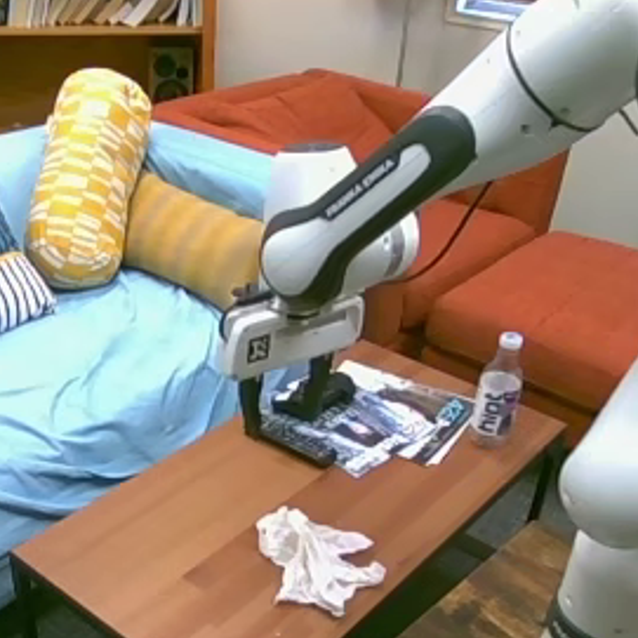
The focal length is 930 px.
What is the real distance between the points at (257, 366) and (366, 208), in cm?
28.8
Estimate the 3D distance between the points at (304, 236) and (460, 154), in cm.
16.6
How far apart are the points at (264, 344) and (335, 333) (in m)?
0.108
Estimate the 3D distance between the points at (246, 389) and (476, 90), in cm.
45.5
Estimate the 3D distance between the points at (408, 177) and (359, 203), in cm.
5.3
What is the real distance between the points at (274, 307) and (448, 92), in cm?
33.2
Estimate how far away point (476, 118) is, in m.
0.768
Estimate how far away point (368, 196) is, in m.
0.830
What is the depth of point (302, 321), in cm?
107.4
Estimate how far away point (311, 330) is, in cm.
111.0
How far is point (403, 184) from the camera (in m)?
0.805
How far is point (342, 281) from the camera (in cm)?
90.5
